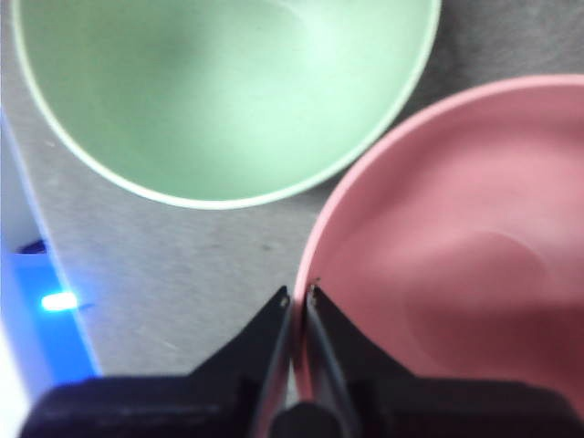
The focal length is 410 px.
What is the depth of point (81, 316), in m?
0.22
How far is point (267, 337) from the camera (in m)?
0.10
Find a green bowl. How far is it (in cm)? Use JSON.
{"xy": [203, 104], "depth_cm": 20.8}
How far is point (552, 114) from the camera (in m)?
0.13
